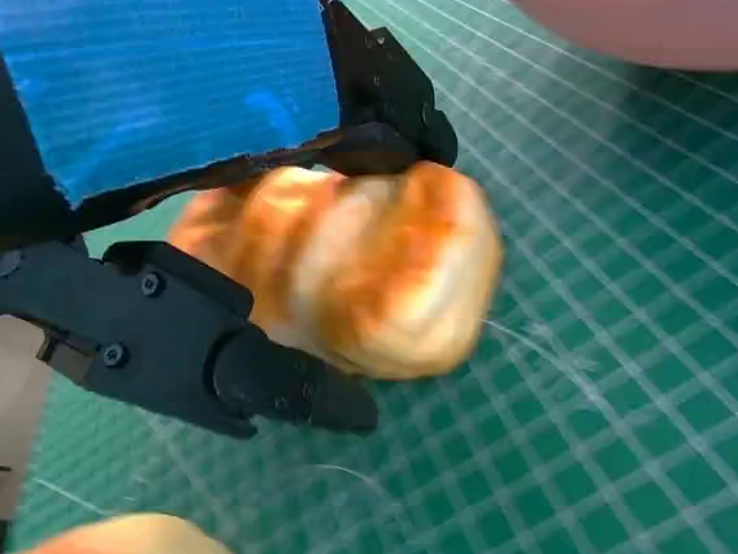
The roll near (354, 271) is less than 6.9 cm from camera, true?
no
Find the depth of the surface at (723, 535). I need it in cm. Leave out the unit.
9.1
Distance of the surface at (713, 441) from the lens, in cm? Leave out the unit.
10.0
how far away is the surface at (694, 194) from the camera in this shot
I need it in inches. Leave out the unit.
5.2
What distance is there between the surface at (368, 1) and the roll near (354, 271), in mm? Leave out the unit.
275
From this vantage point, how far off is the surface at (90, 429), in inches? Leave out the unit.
8.4
